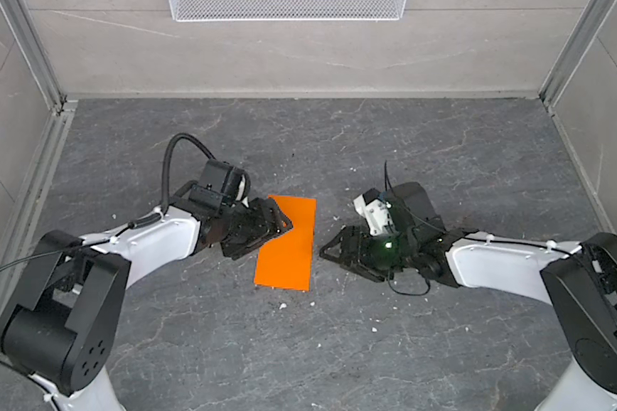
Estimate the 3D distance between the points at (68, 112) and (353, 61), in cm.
69.0
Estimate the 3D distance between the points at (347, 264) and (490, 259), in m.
0.264
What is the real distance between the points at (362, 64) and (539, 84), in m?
0.449
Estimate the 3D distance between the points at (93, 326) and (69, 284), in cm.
7.5
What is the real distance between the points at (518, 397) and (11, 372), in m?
0.812
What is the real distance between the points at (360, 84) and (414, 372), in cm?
66.1
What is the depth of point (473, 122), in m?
1.196
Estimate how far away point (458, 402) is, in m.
0.811
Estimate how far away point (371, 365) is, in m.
0.846
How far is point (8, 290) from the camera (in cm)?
94.4
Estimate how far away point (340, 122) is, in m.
1.191
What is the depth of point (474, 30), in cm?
112.9
